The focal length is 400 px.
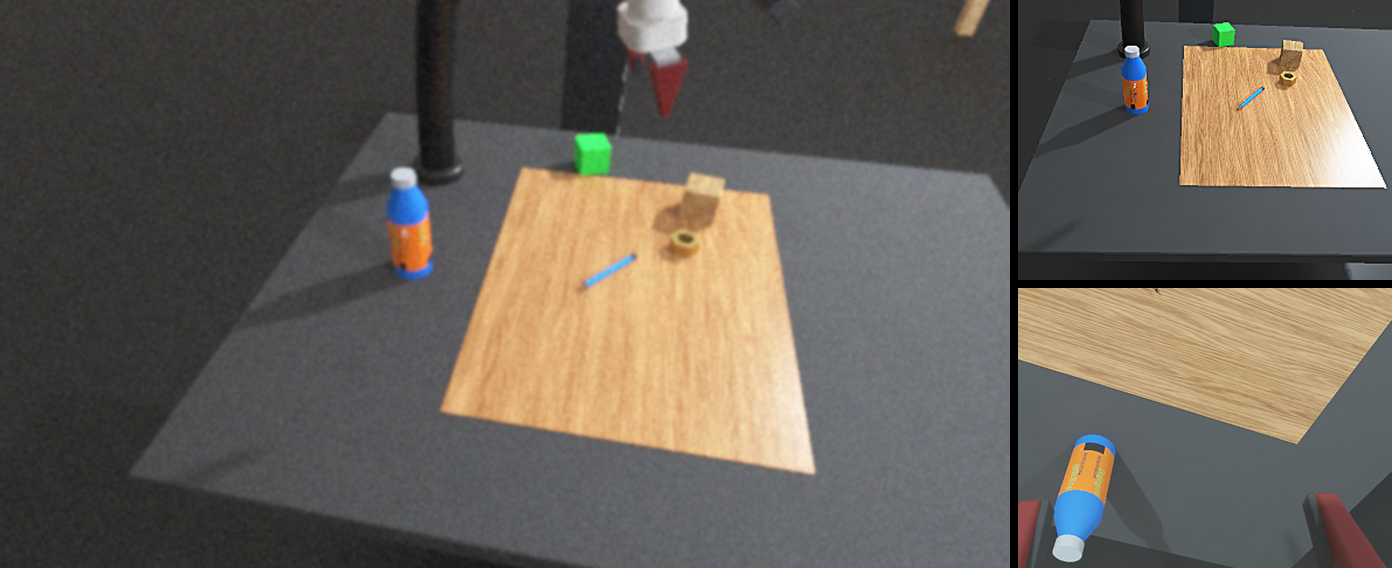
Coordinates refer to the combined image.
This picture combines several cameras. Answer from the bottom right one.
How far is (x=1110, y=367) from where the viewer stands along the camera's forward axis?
0.445m

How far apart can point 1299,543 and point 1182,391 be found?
363mm

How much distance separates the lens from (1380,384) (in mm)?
474

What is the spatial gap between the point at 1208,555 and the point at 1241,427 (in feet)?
0.966

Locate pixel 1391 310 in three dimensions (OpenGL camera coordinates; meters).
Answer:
(0.187, 0.119, -0.413)

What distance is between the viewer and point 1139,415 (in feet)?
1.622

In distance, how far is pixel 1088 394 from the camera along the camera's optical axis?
0.470 meters

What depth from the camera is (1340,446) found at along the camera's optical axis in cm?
53.7

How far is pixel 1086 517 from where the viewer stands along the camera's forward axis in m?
0.428

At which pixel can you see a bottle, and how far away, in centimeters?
(1082, 494), 43.7 centimeters

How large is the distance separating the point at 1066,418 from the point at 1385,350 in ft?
1.249

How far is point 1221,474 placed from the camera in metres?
0.566

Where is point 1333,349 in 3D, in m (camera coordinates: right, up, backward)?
(0.139, 0.085, -0.440)

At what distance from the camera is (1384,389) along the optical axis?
479 millimetres
